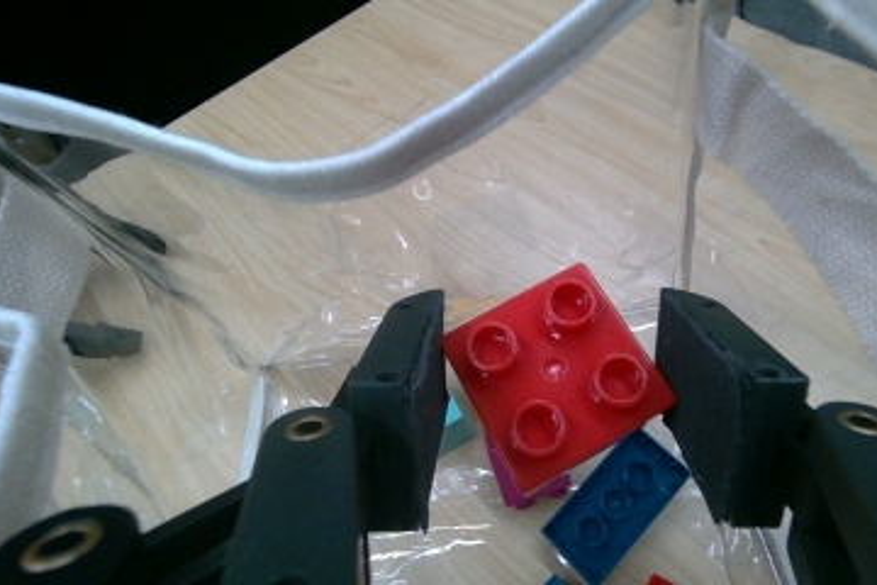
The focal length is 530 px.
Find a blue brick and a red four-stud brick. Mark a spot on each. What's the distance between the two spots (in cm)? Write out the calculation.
Blue brick: at (617, 496), depth ≈ 22.8 cm
Red four-stud brick: at (551, 371), depth ≈ 9.4 cm
Difference across the image ≈ 8.4 cm
Depth difference = 22.8 - 9.4 = 13.4 cm
Straight-line distance = √(difference across the image² + depth difference²) = √(8.4² + 13.4²) = 15.8 cm
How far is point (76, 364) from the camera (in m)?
0.321
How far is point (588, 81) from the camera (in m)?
0.405
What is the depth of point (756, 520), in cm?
7.5
